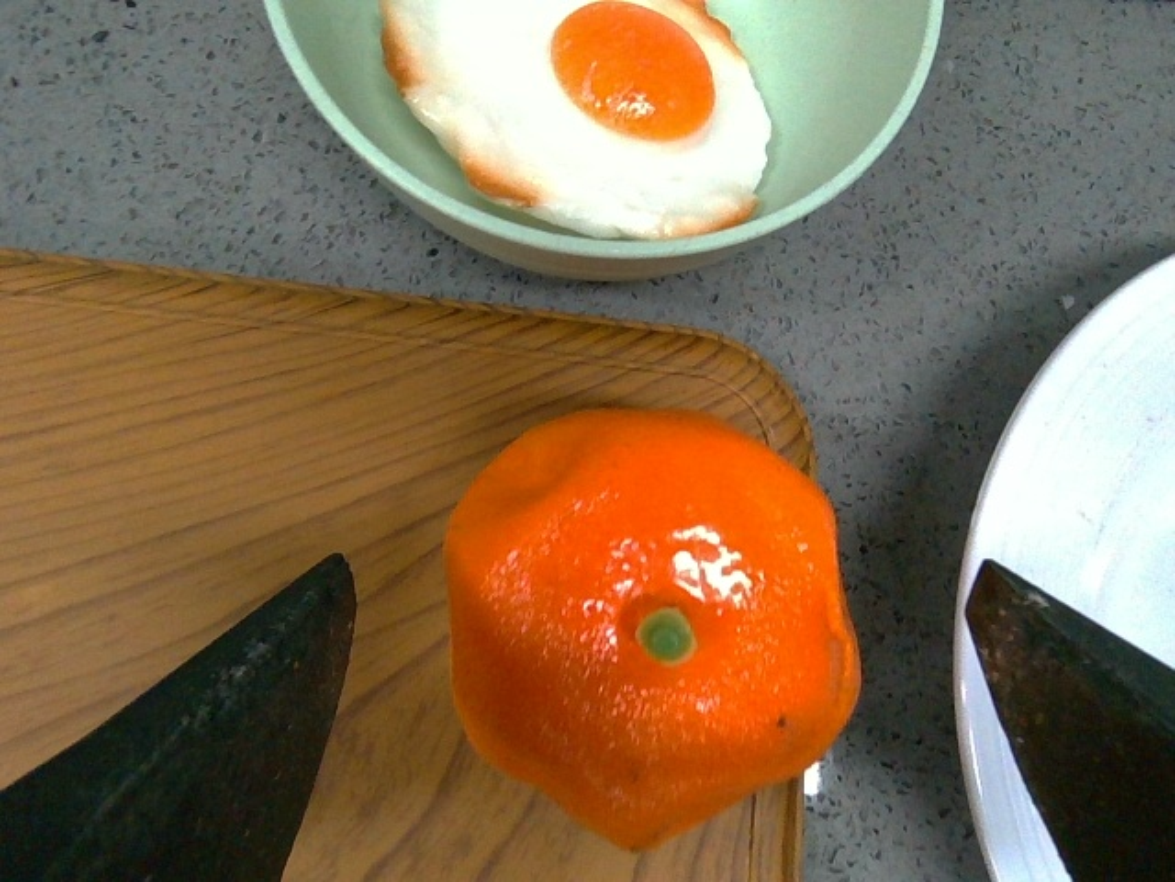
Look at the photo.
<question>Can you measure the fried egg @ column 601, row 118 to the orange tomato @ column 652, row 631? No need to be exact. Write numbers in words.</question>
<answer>twelve centimetres</answer>
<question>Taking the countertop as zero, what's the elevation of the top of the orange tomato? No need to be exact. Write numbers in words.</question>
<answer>seven centimetres</answer>
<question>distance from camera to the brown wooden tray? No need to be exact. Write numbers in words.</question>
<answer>sixteen centimetres</answer>
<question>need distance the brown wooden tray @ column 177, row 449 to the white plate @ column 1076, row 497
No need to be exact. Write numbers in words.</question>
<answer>nineteen centimetres</answer>
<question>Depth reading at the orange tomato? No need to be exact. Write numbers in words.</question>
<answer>ten centimetres</answer>
